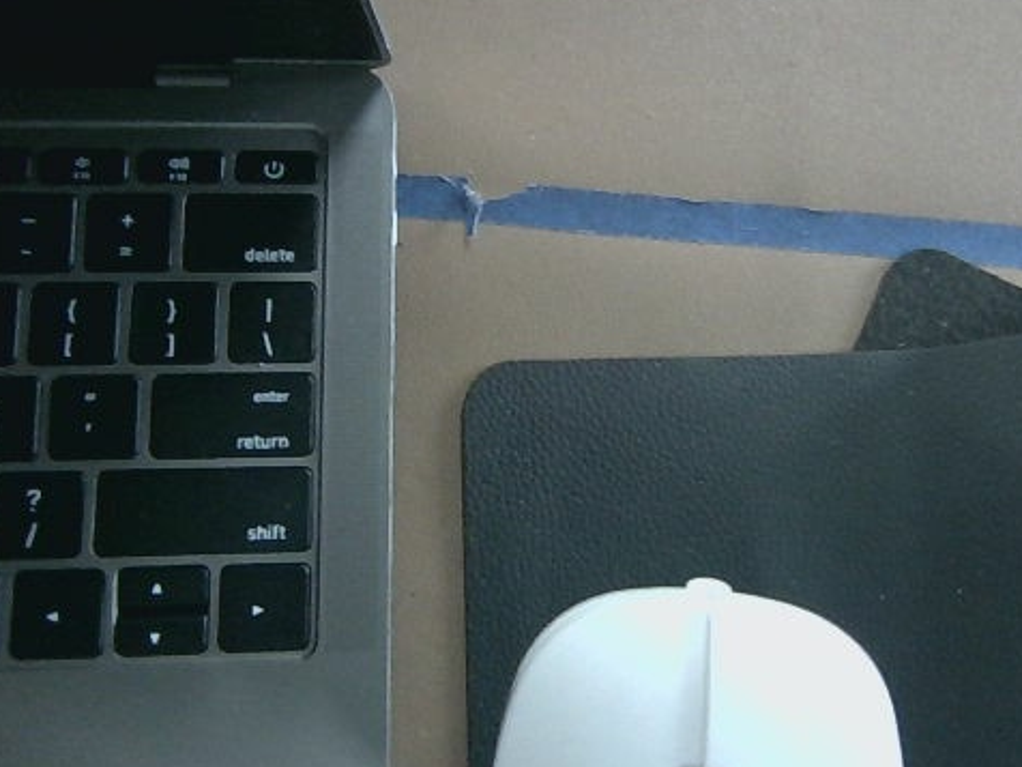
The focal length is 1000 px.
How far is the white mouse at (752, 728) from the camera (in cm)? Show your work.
True size ≈ 5.4 cm
Edges: (503, 728), (896, 728)
Size in the image = 896 − 503 = 393 px
Distance = focal length × true size ÷ size in the image = 1000 × 5.4 ÷ 393 = 13.7 cm
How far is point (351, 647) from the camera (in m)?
0.194
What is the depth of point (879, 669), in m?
0.208
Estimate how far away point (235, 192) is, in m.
0.204
